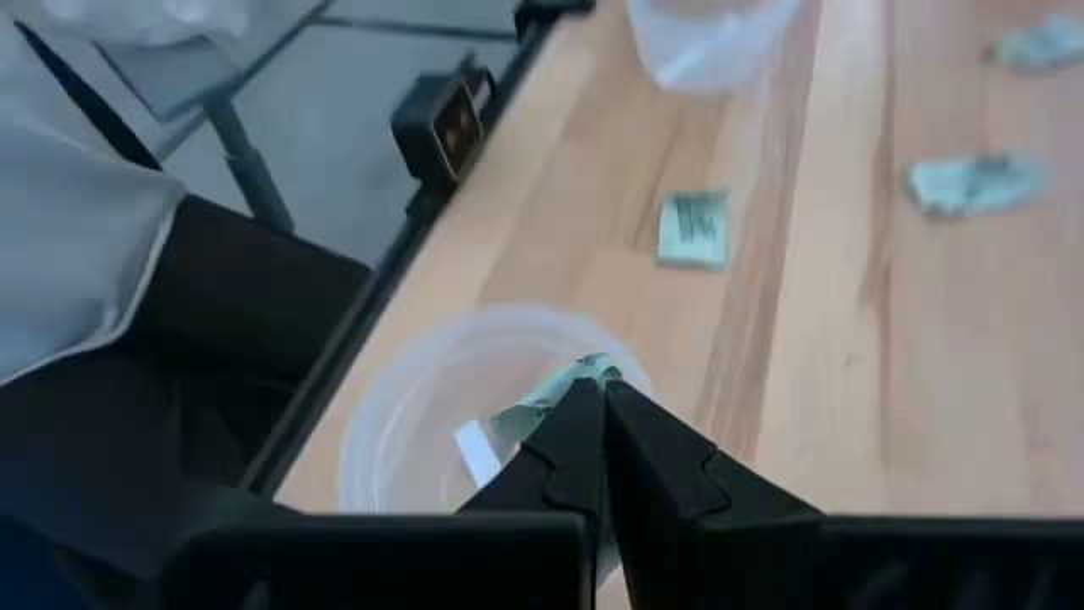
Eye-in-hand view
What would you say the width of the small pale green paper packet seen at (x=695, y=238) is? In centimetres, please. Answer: about 3.4 centimeters
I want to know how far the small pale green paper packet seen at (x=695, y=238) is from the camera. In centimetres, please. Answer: about 28.0 centimeters
